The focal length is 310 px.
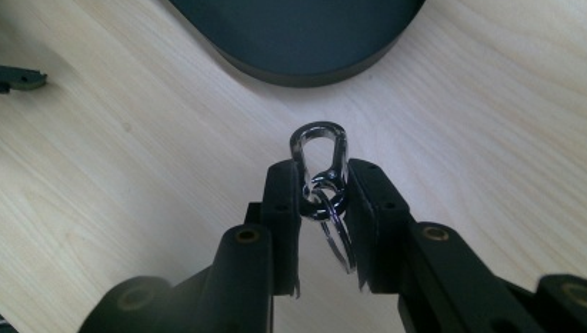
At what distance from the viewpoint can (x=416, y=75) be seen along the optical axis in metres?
0.197

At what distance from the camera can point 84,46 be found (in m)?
0.209

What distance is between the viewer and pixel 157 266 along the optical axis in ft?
0.667

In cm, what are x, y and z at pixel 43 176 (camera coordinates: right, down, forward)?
(-17.0, 0.7, 21.0)

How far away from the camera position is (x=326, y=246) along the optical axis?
0.649 ft

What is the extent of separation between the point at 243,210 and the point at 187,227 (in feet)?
0.127

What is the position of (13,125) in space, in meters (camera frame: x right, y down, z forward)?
(-0.192, -0.028, 0.212)

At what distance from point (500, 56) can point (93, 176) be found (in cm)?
27.6

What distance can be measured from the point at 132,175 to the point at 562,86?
0.281 metres

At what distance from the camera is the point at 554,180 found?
0.192 m

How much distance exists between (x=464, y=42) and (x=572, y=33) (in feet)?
0.213

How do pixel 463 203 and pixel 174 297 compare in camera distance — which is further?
pixel 463 203

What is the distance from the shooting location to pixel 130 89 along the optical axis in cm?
20.7

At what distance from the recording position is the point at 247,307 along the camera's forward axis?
0.052 metres

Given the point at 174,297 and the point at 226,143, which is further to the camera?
the point at 226,143

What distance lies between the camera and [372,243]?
79mm

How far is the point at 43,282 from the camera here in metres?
0.207

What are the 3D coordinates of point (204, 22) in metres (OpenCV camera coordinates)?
(-0.058, -0.095, 0.203)

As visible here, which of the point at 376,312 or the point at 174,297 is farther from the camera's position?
the point at 376,312

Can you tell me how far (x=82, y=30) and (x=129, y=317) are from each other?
0.748ft

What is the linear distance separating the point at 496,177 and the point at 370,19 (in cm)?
12.8
